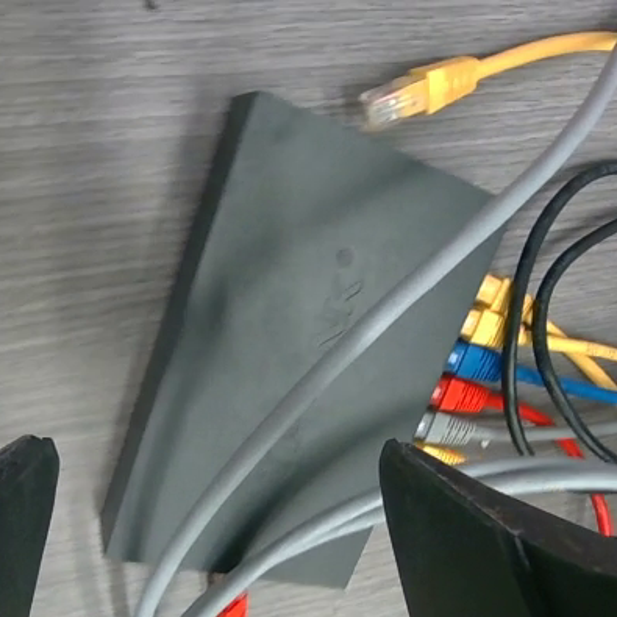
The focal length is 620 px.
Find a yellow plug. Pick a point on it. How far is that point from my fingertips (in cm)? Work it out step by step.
Where the fingertips would meet: pixel (217, 453), depth ≈ 14.9 cm
Yellow plug: pixel (422, 92), depth ≈ 19.1 cm
Ahead = object depth - fingertip depth = 19.1 - 14.9 = 4.2 cm
Right of the fingertips ≈ 6.3 cm
Down from the fingertips ≈ -10.8 cm
Straight-line distance = sqrt(ahead^2 + right^2 + down^2) = sqrt(4.2^2 + 6.3^2 + (-10.8)^2) = 13.2 cm
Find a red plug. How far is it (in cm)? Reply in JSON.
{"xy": [460, 397], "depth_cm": 23.9}
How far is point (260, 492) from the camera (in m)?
0.219
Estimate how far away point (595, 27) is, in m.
0.218
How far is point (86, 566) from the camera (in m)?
0.239
